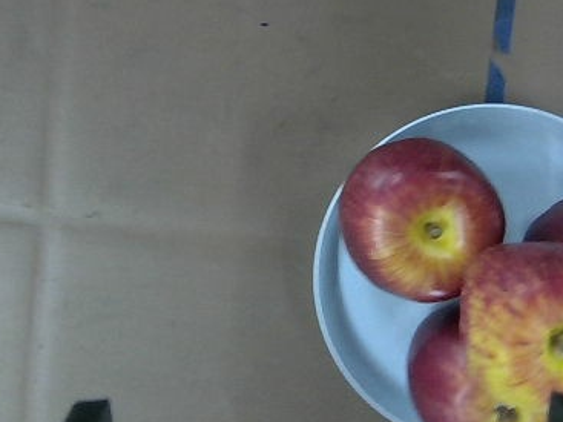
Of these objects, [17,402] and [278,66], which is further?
[17,402]

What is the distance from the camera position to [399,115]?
38.3 centimetres

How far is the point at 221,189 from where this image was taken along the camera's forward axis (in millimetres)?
390

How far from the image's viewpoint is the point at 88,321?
0.401 meters

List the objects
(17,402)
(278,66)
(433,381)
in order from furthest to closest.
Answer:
(17,402) > (278,66) > (433,381)

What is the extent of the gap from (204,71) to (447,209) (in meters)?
0.151

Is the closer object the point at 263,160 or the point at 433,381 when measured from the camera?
the point at 433,381

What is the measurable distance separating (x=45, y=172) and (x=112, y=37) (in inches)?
3.26

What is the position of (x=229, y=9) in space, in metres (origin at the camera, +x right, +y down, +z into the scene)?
(-0.028, -0.108, 0.376)

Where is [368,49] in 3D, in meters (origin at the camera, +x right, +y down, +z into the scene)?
(0.047, -0.087, 0.379)

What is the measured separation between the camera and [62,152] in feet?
1.270

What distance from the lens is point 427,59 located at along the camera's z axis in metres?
0.379

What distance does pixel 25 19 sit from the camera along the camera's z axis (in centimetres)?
37.7

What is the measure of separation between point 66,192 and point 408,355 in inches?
8.00

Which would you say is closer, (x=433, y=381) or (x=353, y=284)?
(x=433, y=381)

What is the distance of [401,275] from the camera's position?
32.2 cm

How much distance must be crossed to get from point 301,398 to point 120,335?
0.351 feet

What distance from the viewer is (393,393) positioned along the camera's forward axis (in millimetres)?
393

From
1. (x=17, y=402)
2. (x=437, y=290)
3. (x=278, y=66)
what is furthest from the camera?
(x=17, y=402)

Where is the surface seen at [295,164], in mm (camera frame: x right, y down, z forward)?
(8, -25, 388)

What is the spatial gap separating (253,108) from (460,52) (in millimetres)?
115

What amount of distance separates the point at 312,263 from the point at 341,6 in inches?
5.51

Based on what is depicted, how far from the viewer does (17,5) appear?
14.78 inches
